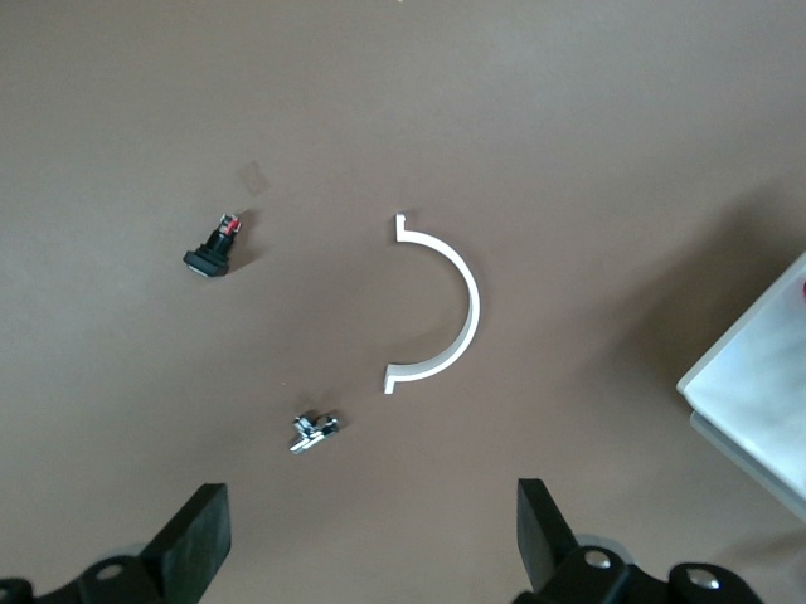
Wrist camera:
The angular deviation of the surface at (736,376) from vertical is 71 deg.
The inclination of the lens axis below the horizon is 74 deg.
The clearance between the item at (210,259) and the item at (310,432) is 177 mm.
